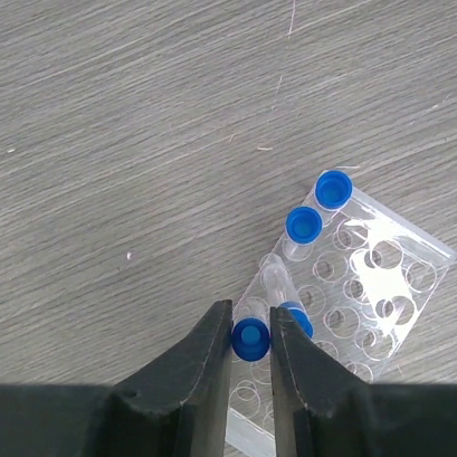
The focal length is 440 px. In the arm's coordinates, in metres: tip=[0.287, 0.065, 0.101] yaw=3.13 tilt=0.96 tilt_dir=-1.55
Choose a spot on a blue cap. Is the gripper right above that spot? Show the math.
Blue cap: at (334, 187)
Where the gripper would land: (249, 320)
Offset right in the picture: about 0.034 m
Offset up in the picture: about 0.056 m
Picture right, in the arm's axes = (cos(yaw), sin(yaw)) = (cos(3.13), sin(3.13)) = (-1.000, 0.012)
Picture up, in the arm's axes = (-sin(yaw), cos(yaw)) = (-0.012, -1.000)
Move = offset right * picture right + offset up * picture up = 0.034 * (-1.000, 0.012) + 0.056 * (-0.012, -1.000) = (-0.035, -0.056) m
Goal = tip + move = (0.287, 0.065) + (-0.035, -0.056) = (0.252, 0.009) m
Distance to move = sqrt((-0.035)^2 + (-0.056)^2) = 0.066 m
Lined up (within 0.02 m)? 0.066 >= 0.02, so no
